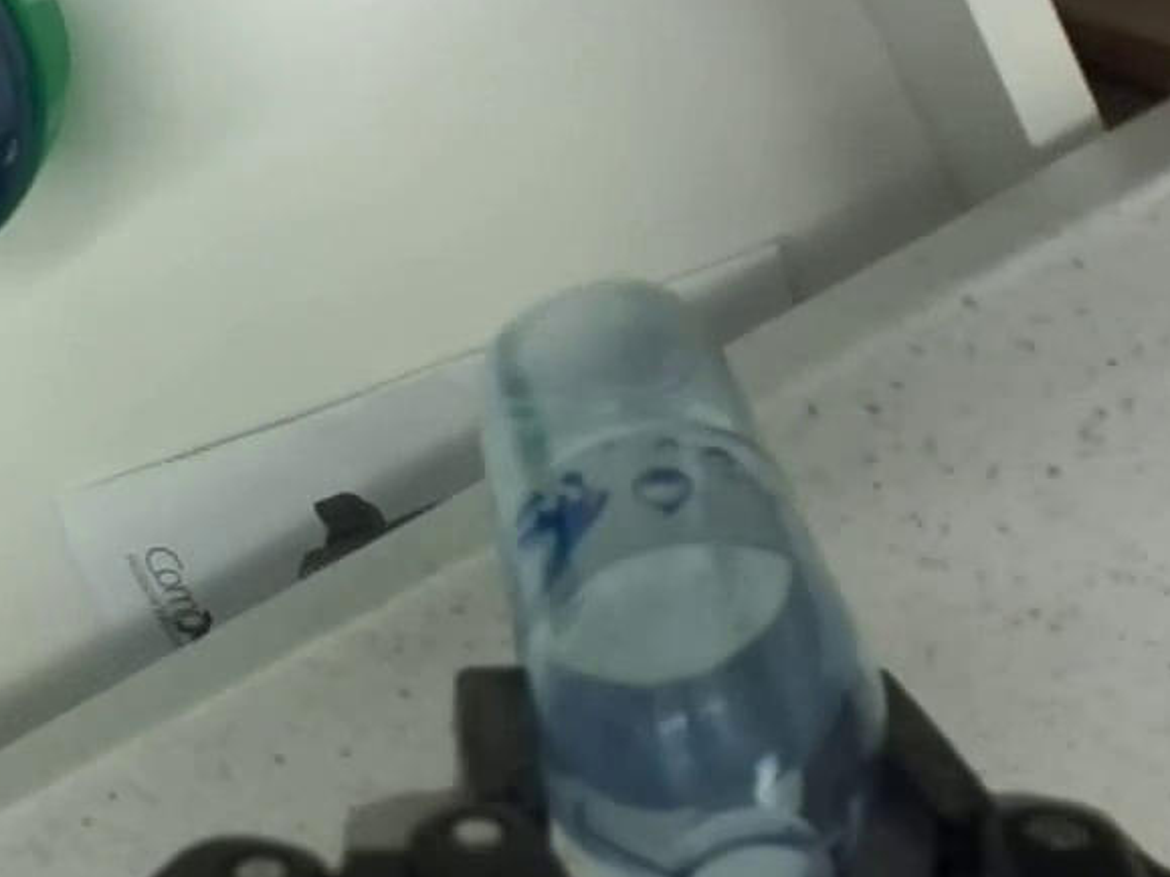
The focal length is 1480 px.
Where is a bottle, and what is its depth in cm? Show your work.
Location: (661, 558)
Endpoints: (534, 702), (860, 636)
Apparent size = sqrt((860 - 534)**2 + (702 - 636)**2) = 333 px
Actual size ~ 3.5 cm
Depth = focal length * actual size / apparent size = 1480 * 3.5 / 333 = 15.6 cm
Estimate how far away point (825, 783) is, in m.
0.14
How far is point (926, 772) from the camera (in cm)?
13.9
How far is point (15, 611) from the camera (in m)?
0.45
